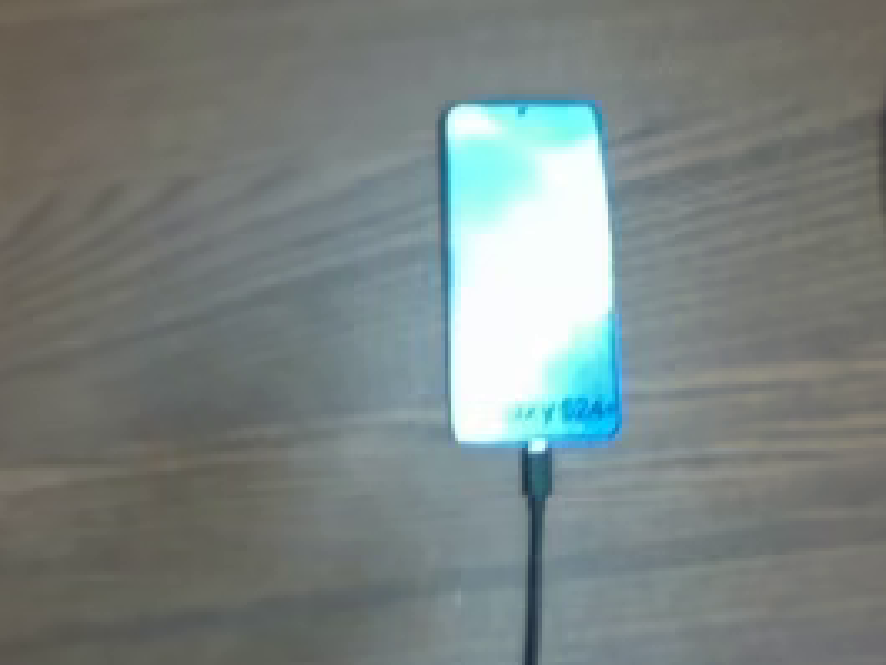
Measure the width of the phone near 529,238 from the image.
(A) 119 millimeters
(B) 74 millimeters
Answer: B
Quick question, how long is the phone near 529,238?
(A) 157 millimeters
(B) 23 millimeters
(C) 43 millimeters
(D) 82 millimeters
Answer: A
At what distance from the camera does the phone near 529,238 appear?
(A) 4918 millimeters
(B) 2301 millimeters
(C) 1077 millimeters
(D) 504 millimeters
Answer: D
